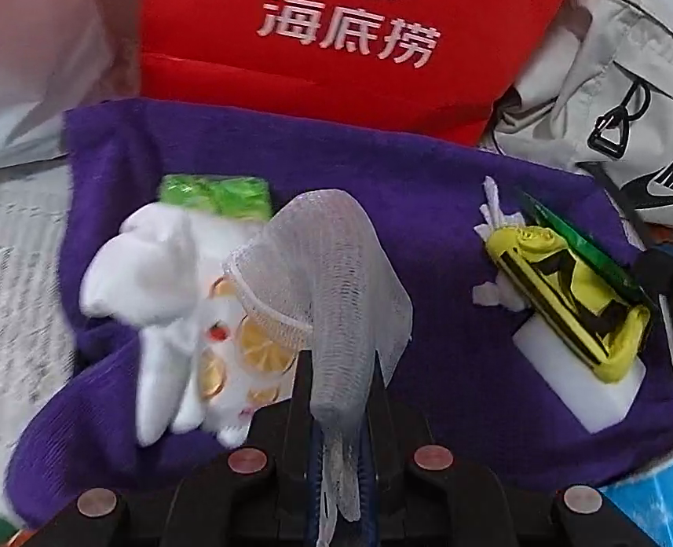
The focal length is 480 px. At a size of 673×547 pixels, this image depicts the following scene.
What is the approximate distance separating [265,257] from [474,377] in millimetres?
149

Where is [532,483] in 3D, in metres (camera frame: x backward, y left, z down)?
(-0.196, -0.090, 0.099)

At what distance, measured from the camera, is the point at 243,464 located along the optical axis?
0.078 meters

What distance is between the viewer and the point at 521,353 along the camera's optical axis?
26.2 cm

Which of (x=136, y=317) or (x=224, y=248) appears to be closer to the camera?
(x=136, y=317)

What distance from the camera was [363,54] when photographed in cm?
24.4

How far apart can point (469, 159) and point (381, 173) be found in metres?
0.060

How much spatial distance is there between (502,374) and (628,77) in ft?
0.754

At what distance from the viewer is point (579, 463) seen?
0.687 ft

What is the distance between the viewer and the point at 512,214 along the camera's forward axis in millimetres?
317

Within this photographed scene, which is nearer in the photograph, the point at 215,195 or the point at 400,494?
the point at 400,494

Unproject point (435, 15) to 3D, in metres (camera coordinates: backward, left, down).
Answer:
(-0.225, -0.053, -0.136)

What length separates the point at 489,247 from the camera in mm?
249

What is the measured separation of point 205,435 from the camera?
18.9 centimetres

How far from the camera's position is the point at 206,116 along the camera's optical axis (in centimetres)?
24.3

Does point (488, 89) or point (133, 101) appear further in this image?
point (488, 89)

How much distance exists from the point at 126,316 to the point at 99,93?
6.59 inches
